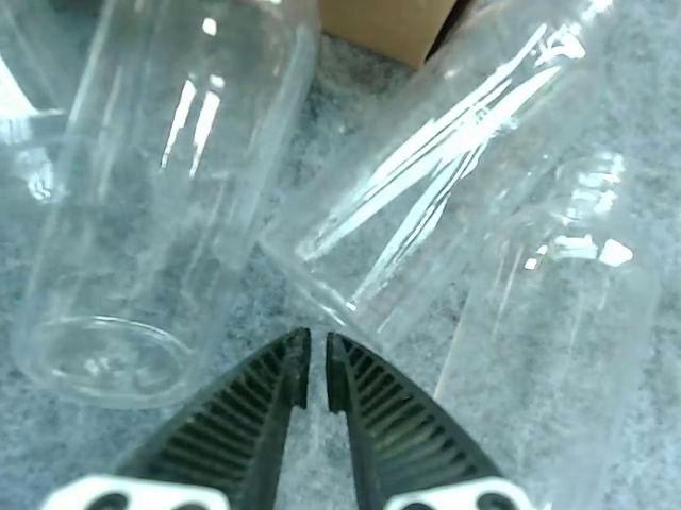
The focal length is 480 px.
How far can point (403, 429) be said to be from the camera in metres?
0.089

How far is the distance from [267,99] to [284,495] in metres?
0.109

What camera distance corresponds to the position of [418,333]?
5.35 inches

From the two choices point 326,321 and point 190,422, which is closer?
point 190,422

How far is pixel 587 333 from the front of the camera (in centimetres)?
14.2

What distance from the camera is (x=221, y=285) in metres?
0.132

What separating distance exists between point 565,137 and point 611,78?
1.01 inches

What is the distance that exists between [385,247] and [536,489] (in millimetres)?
80

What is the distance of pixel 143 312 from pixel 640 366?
142 millimetres

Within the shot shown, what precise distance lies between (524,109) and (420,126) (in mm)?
33

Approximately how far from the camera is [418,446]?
8.5 cm

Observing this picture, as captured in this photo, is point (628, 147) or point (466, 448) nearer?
point (466, 448)

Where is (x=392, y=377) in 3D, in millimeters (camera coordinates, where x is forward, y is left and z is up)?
(103, -8, -26)

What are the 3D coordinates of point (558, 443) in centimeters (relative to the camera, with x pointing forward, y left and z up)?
(13.7, -5.8, -5.4)

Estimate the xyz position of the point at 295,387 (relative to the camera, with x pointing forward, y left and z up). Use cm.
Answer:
(10.5, 1.3, -2.9)

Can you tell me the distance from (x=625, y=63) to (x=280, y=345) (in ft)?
0.450

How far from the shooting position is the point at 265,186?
0.136 meters

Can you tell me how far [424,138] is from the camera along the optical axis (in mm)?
142

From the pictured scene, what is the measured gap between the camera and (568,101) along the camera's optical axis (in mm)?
148

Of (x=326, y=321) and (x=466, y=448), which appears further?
(x=326, y=321)

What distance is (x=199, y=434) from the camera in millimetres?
86
